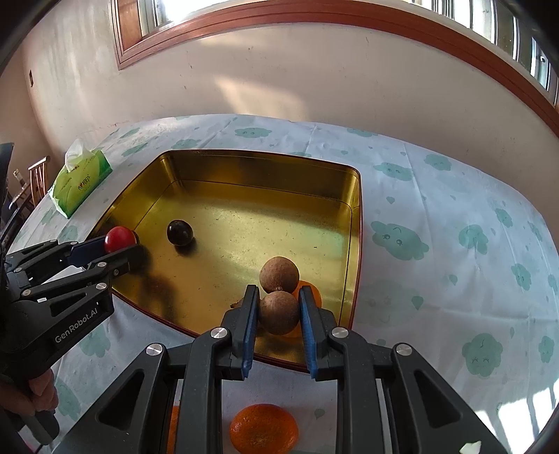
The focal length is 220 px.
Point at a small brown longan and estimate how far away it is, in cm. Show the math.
Pixel: (278, 273)
Edge pixels: (259, 274), (299, 274)
Size in pixels = 299 − 259 = 40 px
Physical size ≈ 2.2 cm
Depth = focal length × physical size / size in pixels = 220 × 2.2 / 40 = 12.1 cm
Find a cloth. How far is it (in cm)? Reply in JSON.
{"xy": [461, 264], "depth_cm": 16.8}
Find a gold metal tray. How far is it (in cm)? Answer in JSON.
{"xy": [251, 207], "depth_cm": 22.9}
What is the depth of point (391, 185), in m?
0.247
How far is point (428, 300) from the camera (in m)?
0.151
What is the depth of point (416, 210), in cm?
22.0
